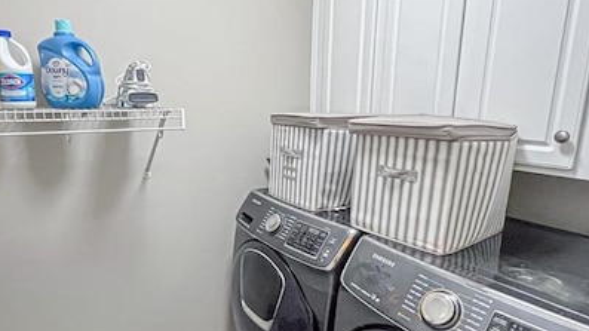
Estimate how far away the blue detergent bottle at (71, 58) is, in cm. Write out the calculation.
Opposite edges: (66, 19), (66, 109)
Actual size ≈ 25.6 cm
Apparent size = 109 - 19 = 90 px
Focal length ≈ 390 px
Depth = focal length * actual size / apparent size = 390 * 25.6 / 90 = 110.9 cm
